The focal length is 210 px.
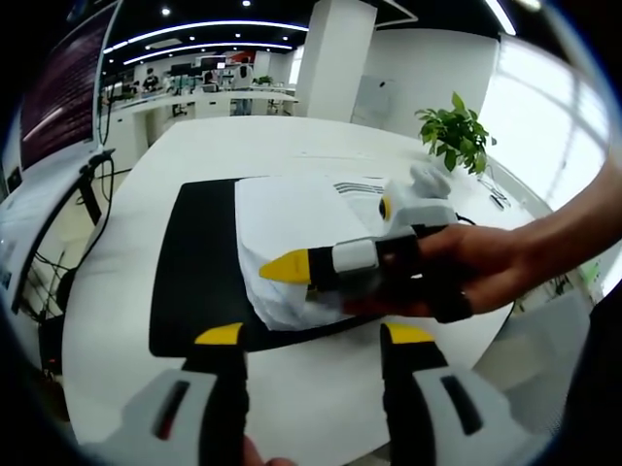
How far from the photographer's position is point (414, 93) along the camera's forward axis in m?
2.16

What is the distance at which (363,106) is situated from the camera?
3033 millimetres

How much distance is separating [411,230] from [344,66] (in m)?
3.08

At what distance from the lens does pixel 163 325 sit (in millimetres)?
150

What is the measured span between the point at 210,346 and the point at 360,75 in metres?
3.36

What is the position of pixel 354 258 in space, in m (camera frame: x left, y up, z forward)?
(-0.032, -0.020, 0.156)

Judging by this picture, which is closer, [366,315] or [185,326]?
[185,326]

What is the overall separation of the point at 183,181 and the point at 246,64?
4.50 metres

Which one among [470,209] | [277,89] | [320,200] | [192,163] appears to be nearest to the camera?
[320,200]

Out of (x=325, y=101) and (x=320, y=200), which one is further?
(x=325, y=101)

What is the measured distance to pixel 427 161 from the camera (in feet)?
2.73

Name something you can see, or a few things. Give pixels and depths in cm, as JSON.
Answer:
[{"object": "black cover", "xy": [199, 263], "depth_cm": 21.8}]

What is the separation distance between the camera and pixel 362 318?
0.20 meters

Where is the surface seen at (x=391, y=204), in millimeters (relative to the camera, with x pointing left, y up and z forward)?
(-77, 28, 191)

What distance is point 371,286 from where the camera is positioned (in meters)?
0.16

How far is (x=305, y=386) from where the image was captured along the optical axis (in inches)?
5.60

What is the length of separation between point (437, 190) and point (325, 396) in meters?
0.22

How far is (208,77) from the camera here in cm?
295.1
